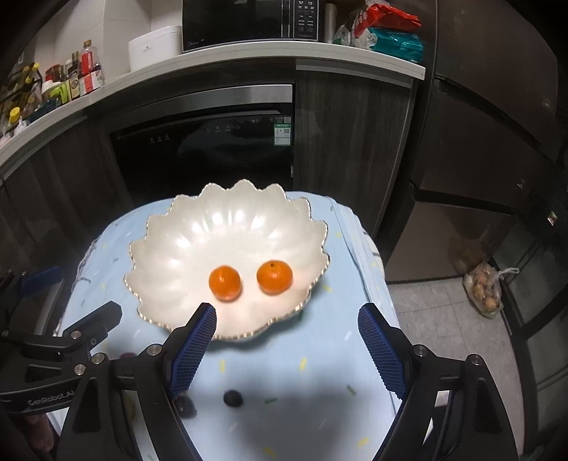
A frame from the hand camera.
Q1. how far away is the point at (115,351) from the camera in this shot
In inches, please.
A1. 8.3

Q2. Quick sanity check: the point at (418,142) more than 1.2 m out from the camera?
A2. no

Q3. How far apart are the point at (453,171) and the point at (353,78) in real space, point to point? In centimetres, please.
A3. 38.4

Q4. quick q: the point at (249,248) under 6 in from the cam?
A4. no

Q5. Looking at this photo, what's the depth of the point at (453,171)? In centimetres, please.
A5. 47.2

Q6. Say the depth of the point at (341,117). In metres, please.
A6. 0.494

